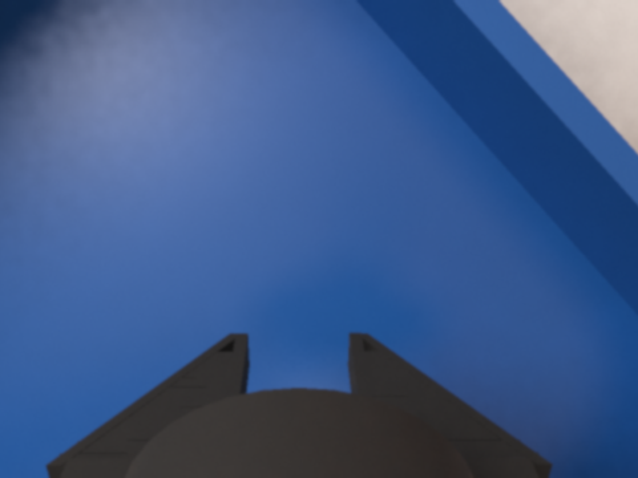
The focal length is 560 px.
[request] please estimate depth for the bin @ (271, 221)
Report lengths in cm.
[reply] 19.8cm
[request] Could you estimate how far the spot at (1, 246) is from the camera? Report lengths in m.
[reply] 0.207m
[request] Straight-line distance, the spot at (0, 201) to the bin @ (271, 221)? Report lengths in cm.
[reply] 10.3cm
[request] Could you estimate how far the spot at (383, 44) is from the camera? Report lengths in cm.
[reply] 19.0cm
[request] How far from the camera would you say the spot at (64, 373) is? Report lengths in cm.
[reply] 20.8cm
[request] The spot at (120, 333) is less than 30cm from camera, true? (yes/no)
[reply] yes
